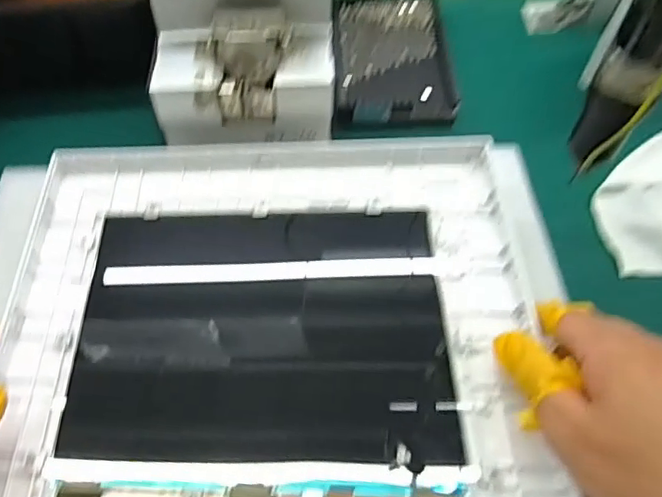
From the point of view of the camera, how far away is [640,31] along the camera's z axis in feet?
0.909

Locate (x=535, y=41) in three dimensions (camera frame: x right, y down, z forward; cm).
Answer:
(17.0, -17.9, 50.9)

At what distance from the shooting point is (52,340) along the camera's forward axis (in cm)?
31.4

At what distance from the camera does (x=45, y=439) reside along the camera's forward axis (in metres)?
0.286

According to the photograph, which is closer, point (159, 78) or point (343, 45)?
point (159, 78)

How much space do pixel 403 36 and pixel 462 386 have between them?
303mm

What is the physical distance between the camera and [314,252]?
0.986 m

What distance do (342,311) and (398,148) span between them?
710 mm

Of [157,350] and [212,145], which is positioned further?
[157,350]

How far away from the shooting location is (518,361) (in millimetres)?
296

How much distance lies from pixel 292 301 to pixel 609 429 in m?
0.747

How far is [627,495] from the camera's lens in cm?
25.1

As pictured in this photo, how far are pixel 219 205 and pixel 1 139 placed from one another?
438 mm

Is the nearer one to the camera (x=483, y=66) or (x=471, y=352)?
(x=471, y=352)

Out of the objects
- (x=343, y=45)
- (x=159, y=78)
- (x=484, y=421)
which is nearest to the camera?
(x=484, y=421)

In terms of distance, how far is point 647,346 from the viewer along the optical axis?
0.872 feet

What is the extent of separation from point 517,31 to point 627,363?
35.4 centimetres

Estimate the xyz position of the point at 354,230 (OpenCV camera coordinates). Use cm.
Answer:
(3.3, -3.2, 97.9)

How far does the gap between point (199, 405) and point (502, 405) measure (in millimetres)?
989

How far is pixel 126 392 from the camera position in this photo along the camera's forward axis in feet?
3.740

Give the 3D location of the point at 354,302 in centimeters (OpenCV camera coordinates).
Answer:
(3.4, 10.1, 106.3)

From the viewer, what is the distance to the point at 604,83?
30.6 cm

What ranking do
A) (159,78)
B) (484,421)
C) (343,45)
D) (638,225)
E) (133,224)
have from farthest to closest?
(133,224) > (343,45) > (638,225) > (159,78) > (484,421)
